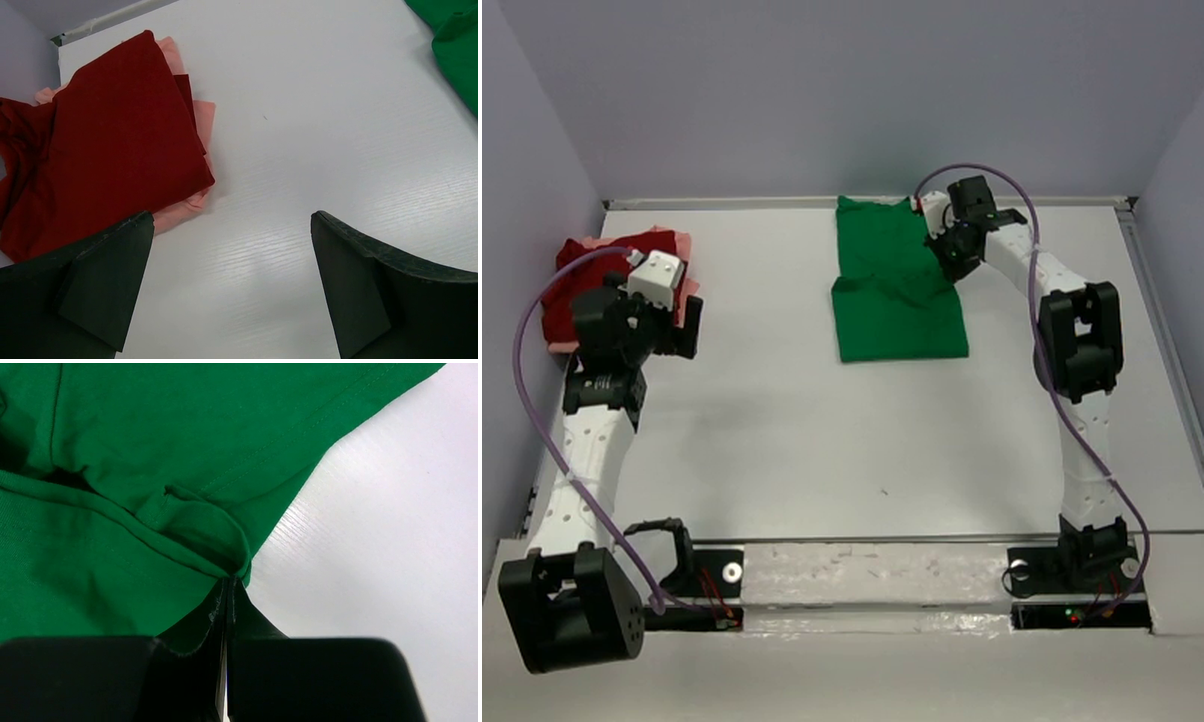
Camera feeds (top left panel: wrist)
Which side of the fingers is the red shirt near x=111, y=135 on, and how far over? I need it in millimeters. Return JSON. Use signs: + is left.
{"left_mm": 139}

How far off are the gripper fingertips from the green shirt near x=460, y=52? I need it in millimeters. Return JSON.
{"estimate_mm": 353}

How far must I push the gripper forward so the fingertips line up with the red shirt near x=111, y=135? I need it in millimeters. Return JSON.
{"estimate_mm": 167}

